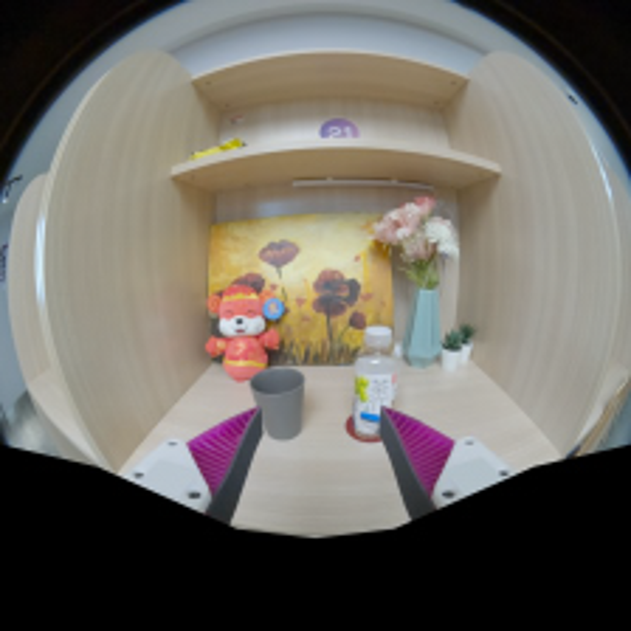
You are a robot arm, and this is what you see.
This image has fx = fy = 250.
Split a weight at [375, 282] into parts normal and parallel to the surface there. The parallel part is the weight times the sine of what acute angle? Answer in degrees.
79°
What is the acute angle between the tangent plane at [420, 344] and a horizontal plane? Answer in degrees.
83°
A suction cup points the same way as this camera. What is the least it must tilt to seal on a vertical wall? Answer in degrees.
14°
